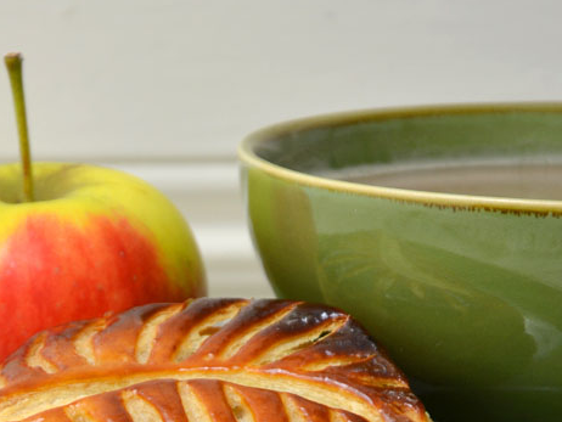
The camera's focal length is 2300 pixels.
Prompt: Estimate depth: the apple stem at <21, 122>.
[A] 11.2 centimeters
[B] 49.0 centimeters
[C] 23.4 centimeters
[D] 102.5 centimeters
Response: [B] 49.0 centimeters

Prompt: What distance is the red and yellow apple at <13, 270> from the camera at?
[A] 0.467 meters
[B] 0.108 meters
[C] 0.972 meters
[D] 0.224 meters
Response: [A] 0.467 meters

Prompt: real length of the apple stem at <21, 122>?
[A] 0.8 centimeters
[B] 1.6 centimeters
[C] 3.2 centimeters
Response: [C] 3.2 centimeters

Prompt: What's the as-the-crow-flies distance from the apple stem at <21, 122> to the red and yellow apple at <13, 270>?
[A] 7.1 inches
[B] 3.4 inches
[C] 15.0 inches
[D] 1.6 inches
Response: [D] 1.6 inches

